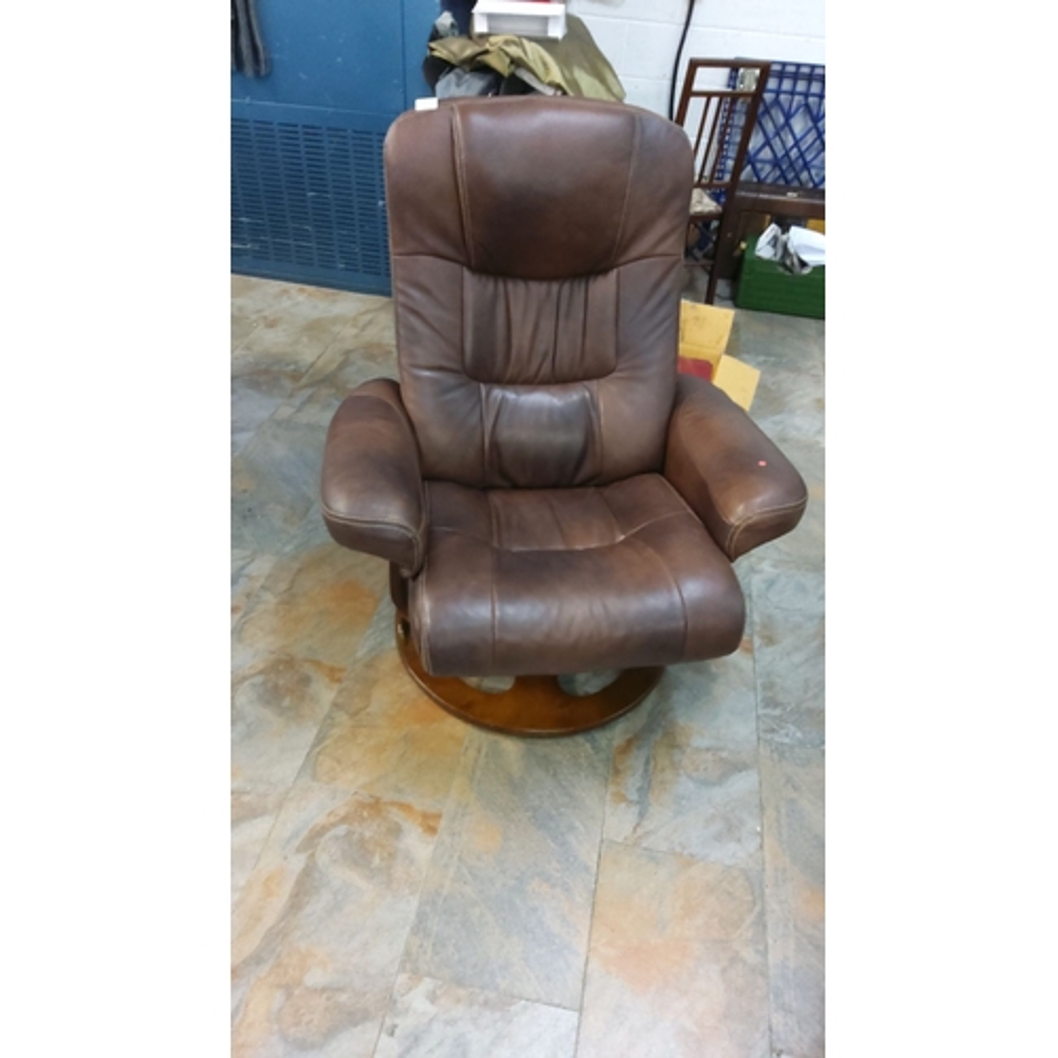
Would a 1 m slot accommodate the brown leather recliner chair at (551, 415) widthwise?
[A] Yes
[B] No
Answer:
A
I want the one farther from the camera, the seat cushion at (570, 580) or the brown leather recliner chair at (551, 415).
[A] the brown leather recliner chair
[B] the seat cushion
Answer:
A
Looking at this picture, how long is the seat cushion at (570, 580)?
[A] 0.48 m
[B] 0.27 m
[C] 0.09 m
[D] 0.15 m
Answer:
A
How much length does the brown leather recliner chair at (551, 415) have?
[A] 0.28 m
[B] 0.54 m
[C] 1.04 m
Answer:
C
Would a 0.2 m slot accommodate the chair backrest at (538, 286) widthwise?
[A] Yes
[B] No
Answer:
B
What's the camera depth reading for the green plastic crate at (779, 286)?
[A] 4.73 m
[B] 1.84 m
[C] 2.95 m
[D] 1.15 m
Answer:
C
